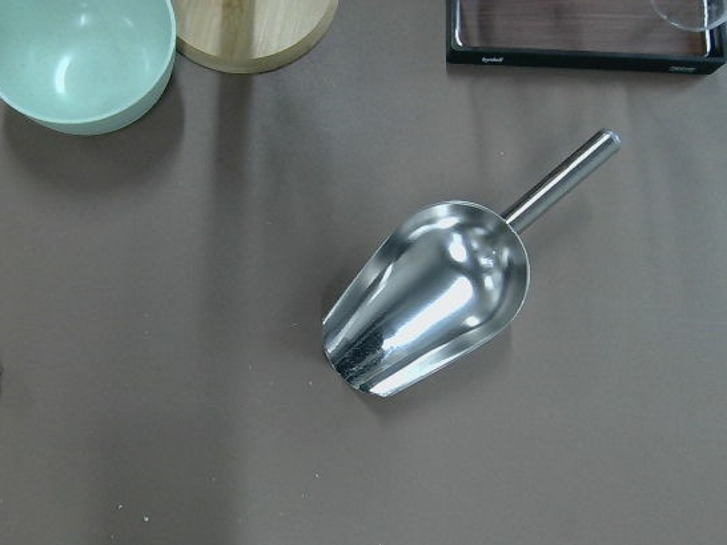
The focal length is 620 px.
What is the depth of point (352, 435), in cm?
42.6
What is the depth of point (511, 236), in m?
0.404
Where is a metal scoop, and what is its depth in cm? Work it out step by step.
Pixel: (434, 300)
Edge pixels: (431, 207), (523, 299)
Size in the image = sqrt((523 - 431)**2 + (299 - 207)**2) = 130 px
Actual size ~ 8.6 cm
Distance = focal length * actual size / size in the image = 620 * 8.6 / 130 = 41.0 cm
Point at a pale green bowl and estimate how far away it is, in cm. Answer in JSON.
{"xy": [76, 55], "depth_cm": 46.6}
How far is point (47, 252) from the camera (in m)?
0.447
